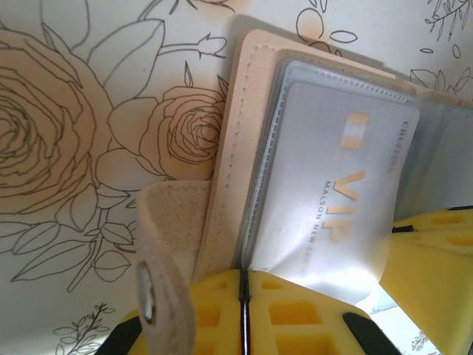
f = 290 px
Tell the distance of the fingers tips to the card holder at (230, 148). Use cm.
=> 4.5 cm.
